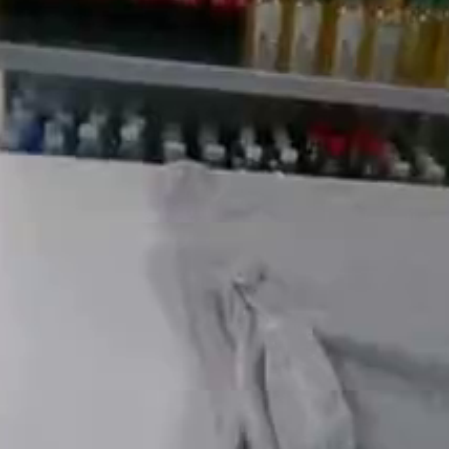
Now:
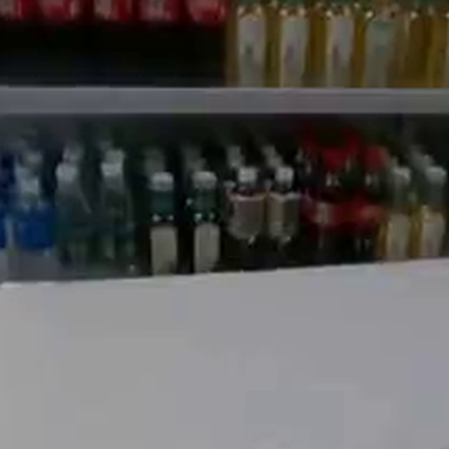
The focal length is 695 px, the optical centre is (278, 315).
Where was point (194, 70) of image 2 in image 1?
[213, 50]
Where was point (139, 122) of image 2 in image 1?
[163, 96]
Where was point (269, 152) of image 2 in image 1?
[280, 136]
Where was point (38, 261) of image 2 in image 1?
hidden
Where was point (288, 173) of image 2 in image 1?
[293, 155]
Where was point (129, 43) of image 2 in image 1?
[156, 19]
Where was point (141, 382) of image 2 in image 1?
[35, 210]
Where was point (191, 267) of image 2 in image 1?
hidden
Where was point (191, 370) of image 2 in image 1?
[78, 209]
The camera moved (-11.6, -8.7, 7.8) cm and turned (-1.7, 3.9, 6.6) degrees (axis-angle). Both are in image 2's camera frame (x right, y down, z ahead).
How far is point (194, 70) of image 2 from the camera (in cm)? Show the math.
In image 1: (213, 50)
Lens distortion: small
Without the rotation = (213, 50) rotated by (1.7, -3.9, -6.6) degrees = (132, 35)
Disparity in x = 132 - 194 = -62 px
Pixels from centre = 132 - 278 = -146 px
Depth = (focal length * move right - pixels from centre * move ahead) / disparity = (695 * (-11.6) - (-146) * 7.8) / (-62) = (-8062 - (-1138.8)) / (-62) = -6923.2 / (-62) = 111.7 cm
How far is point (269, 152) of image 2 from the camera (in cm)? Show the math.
In image 1: (280, 136)
Lens distortion: small
Without the rotation = (280, 136) rotated by (1.7, -3.9, -6.6) degrees = (211, 117)
Disparity in x = 211 - 269 = -58 px
Pixels from centre = 211 - 278 = -67 px
Depth = (focal length * move right - pixels from centre * move ahead) / disparity = (695 * (-11.6) - (-67) * 7.8) / (-58) = (-8062 - (-522.6)) / (-58) = -7539.4 / (-58) = 130.0 cm
